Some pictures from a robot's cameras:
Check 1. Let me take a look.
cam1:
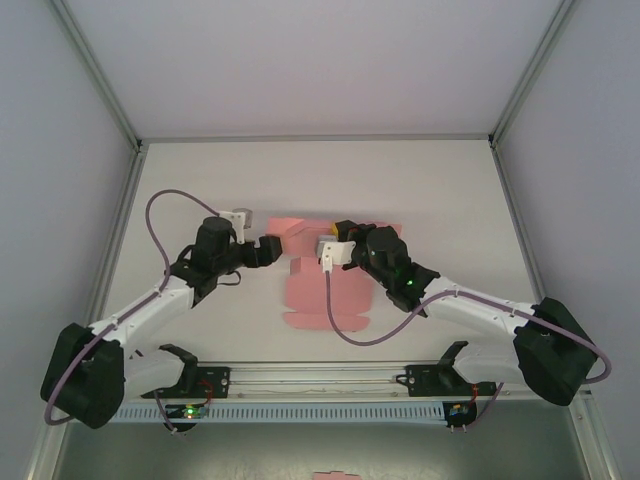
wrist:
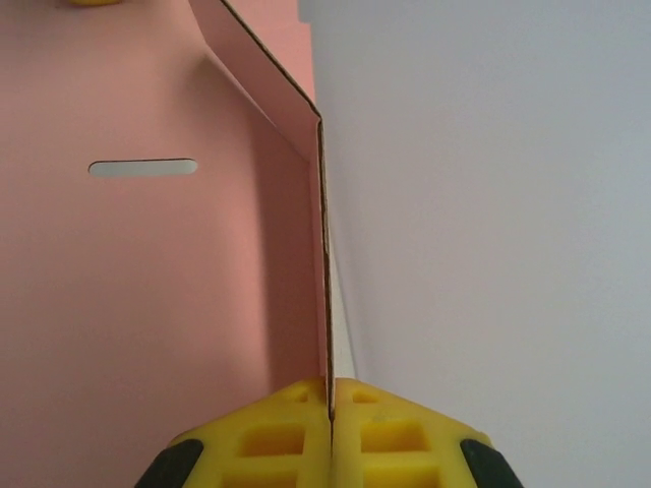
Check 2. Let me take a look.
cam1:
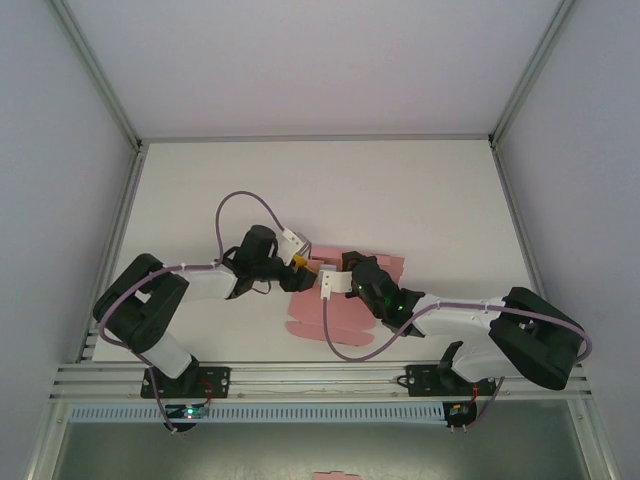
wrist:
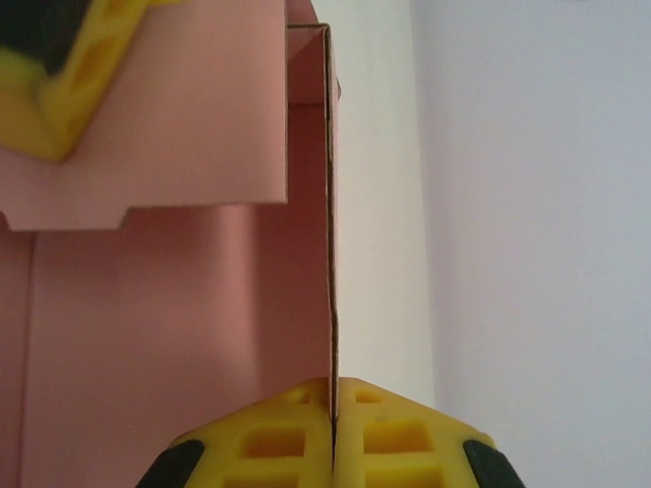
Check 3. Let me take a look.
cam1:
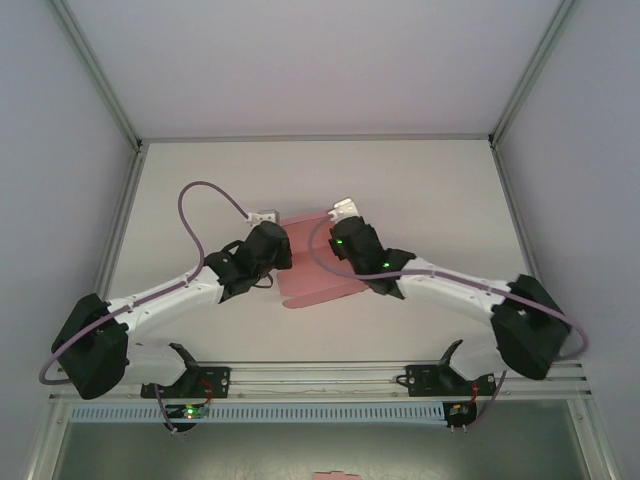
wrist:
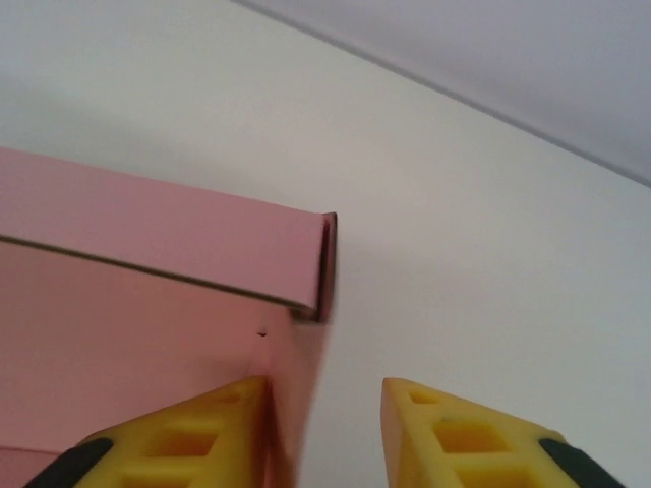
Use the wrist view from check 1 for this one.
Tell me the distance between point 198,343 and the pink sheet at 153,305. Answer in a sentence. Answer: The Euclidean distance from point 198,343 to the pink sheet at 153,305 measures 18 mm.
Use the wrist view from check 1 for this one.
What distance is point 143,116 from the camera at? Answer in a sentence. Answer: The distance between the lens and point 143,116 is 133 mm.
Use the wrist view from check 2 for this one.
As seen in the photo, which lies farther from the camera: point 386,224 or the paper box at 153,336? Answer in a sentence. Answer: Checking point 386,224 against the paper box at 153,336, the farther from the camera turns out to be point 386,224.
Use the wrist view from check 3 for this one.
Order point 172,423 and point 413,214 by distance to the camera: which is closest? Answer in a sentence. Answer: Looking at point 172,423 and point 413,214, the camera sits closer to point 172,423.
